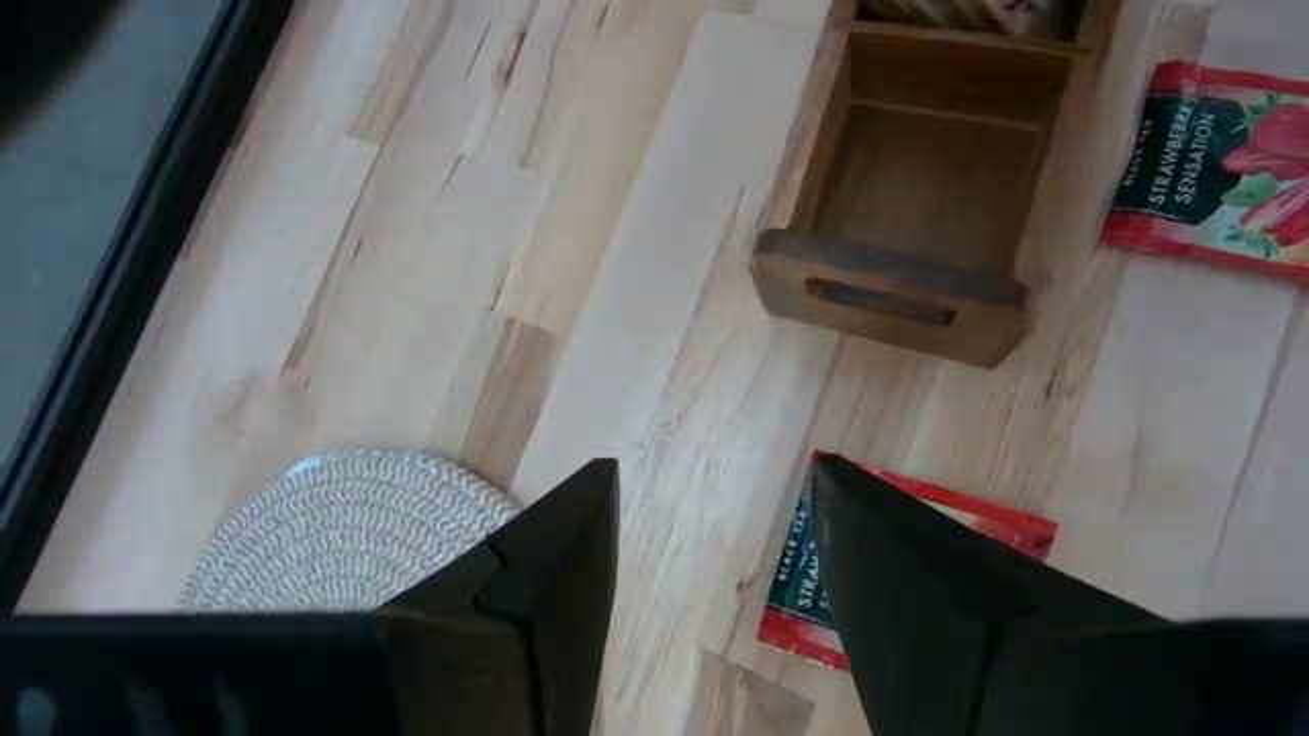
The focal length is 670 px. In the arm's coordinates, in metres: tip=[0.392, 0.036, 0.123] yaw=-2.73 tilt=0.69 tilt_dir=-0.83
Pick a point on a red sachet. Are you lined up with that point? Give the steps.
Red sachet: pixel (800, 583)
Spot straight below the gripper: (785, 535)
Error right in the image ≈ 0.005 m
Error up in the image ≈ -0.015 m
Image right, in the arm's axes = (cos(yaw), sin(yaw)) = (cos(-2.73), sin(-2.73)) = (-0.916, -0.400)
Image up, in the arm's axes = (-sin(yaw), cos(yaw)) = (0.400, -0.916)
Move = error right * image right + error up * image up = 0.005 * (-0.916, -0.400) + (-0.015) * (0.400, -0.916) = (-0.011, 0.012) m
Target = tip + move = (0.392, 0.036) + (-0.011, 0.012) = (0.381, 0.048) m
Distance to move = sqrt((-0.011)^2 + 0.012^2) = 0.016 m
Lined up (within 0.02 m)? 0.016 < 0.02, so yes
